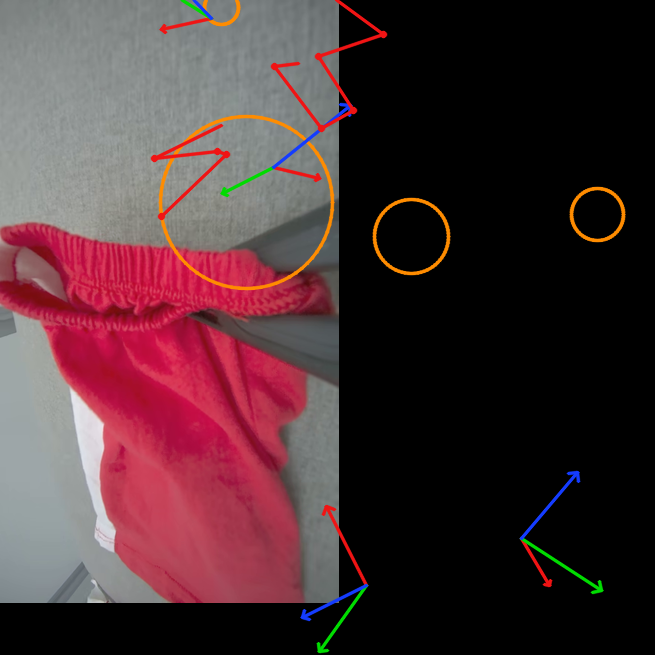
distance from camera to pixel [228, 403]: 4 in
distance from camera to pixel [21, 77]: 6 in
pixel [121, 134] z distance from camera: 5 in
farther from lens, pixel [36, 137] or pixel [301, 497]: pixel [36, 137]
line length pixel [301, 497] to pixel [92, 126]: 9 in
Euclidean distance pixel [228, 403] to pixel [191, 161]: 4 in
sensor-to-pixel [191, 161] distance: 4 in
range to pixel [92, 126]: 5 in
